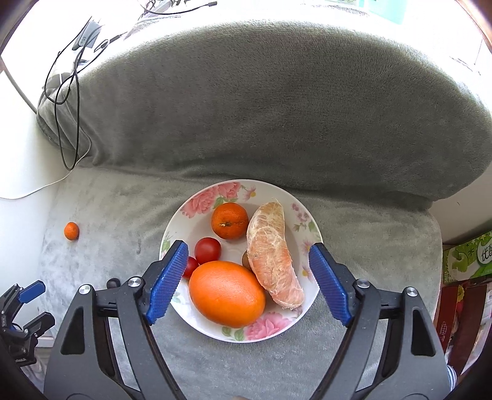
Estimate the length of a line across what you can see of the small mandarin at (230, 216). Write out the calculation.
Actual span ≈ 4.1 cm
Endpoints: (225, 239), (234, 202)
Apparent span = √((234 - 225)² + (239 - 202)²) = 38 px
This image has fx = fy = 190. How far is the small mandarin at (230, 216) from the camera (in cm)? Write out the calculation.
Depth = focal length · actual span / apparent span = 190 · 4.1 / 38 = 20.5 cm
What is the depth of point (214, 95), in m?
0.153
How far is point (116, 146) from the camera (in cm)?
28.0
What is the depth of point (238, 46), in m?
0.106
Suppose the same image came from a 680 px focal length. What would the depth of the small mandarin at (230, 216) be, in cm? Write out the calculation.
Depth = focal length · actual span / apparent span = 680 · 4.1 / 38 = 73.4 cm
